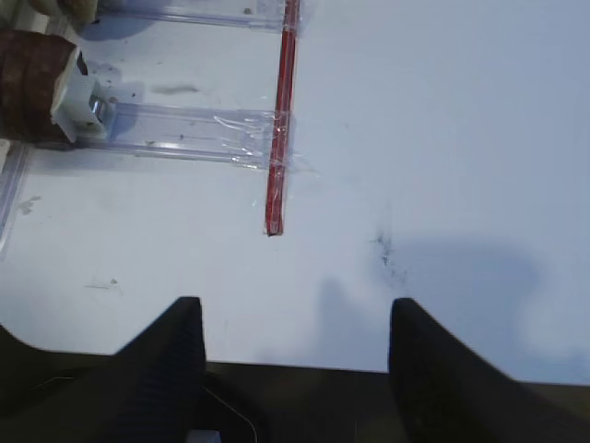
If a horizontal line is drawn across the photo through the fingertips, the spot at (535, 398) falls below it.
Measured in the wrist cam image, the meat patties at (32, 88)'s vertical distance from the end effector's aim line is 1.7 inches up.
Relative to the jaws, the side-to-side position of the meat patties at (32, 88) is 5.7 inches left.
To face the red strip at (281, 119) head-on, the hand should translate 0.4 inches left and 0.7 inches up.
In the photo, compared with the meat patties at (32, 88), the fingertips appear lower.
